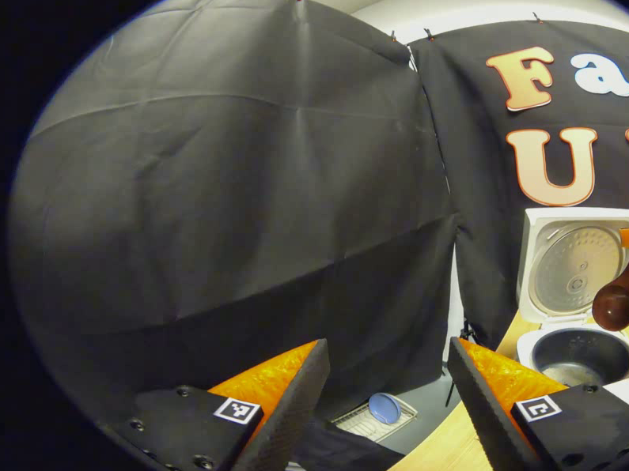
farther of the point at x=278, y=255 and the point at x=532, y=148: The point at x=532, y=148.
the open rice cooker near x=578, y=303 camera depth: 9.9 inches.
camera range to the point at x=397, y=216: 28.2 inches.
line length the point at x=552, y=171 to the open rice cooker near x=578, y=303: 23.0 inches.
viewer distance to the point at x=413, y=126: 31.8 inches.
